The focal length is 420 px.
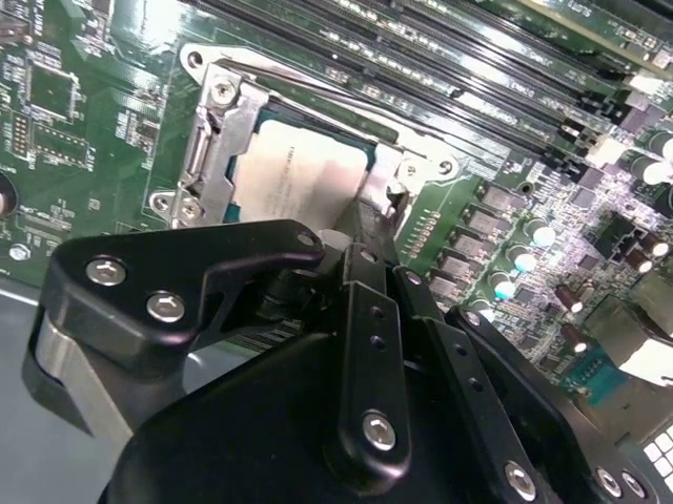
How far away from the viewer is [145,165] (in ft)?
0.520

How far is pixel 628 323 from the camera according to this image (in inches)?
6.38

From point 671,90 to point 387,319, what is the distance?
13.0cm

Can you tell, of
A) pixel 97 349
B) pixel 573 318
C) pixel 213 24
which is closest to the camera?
pixel 97 349

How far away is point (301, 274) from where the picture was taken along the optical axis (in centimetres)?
10.9

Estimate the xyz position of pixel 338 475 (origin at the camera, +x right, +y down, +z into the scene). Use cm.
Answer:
(0.0, 3.4, 6.2)

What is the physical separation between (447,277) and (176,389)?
124 millimetres

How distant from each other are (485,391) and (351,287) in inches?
1.46

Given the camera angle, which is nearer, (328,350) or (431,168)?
(328,350)

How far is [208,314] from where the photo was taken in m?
0.095

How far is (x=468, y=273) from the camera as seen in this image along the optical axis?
174mm

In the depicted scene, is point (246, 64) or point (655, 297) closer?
point (246, 64)

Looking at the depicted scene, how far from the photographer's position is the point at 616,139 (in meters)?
0.130

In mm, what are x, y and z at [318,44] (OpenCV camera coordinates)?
(-5, -66, 135)

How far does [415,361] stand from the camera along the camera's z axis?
0.101 meters

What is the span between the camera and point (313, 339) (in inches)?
3.51

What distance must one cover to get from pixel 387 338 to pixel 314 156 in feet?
0.263

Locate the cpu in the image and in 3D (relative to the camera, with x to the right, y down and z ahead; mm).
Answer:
[293, 172], at (-15, -27, 150)
